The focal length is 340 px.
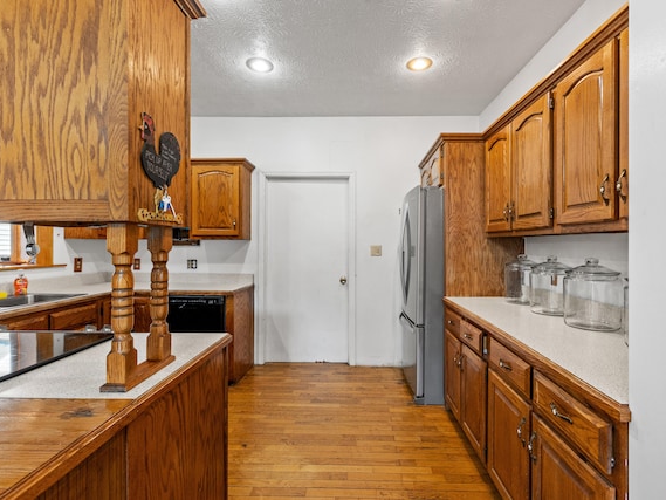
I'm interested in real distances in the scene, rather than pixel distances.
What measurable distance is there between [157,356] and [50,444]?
44 centimetres

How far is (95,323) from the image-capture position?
2.82 metres

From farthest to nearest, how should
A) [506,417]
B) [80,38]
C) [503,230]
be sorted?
[503,230] → [506,417] → [80,38]

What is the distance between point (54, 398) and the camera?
885 mm

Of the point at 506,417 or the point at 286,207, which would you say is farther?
the point at 286,207

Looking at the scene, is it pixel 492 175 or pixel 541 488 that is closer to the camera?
pixel 541 488

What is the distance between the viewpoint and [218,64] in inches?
103

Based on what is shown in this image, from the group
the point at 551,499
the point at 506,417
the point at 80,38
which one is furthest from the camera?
the point at 506,417

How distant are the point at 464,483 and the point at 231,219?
2.72 metres

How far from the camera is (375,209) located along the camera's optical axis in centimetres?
355

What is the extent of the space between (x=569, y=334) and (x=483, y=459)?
84 cm

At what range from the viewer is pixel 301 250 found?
3669 mm

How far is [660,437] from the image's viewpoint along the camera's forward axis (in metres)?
0.77

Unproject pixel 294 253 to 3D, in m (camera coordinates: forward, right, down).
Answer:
(3.67, -0.40, 0.04)

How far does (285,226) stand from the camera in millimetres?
3681

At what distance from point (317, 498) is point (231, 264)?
2.43 metres

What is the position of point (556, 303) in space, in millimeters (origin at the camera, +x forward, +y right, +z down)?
(2031, 1368, 328)

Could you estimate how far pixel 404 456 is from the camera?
2.05m

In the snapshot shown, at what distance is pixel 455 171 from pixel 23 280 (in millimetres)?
3414

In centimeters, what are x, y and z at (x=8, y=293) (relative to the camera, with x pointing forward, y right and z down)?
(268, -243, 32)

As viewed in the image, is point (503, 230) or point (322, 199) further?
point (322, 199)

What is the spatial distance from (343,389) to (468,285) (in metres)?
1.40

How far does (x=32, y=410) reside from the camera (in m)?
0.82
